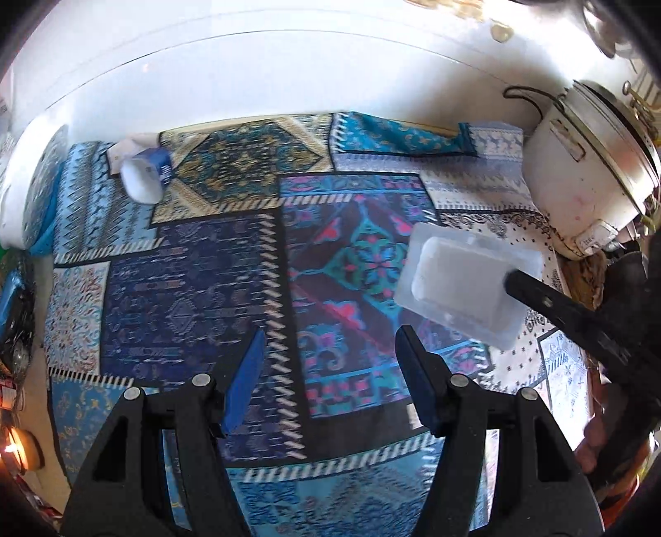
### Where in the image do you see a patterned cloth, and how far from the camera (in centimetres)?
<198, 289>, 21.9cm

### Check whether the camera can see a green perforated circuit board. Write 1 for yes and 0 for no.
0

